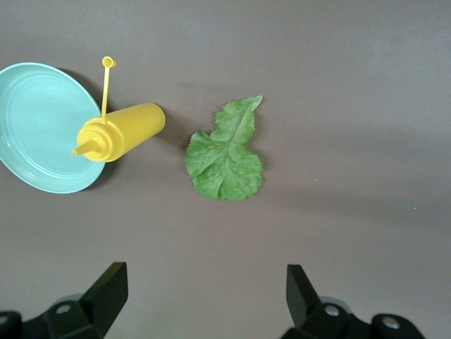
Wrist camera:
- the mint-green plate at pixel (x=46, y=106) position wrt fingertips: Left by 10.4 inches / up by 5.1 inches / forward by 10.7 inches
- the yellow squeeze bottle vertical misalignment, end effector frame: Up by 3.3 inches
- claw alignment to the leaf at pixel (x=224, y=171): Right by 0.3 inches / up by 1.2 inches
- the yellow squeeze bottle left or right of hand: Left
- end effector approach offset of the yellow squeeze bottle: 4.6 inches
- remaining TCP advance to the leaf: 10.0 inches
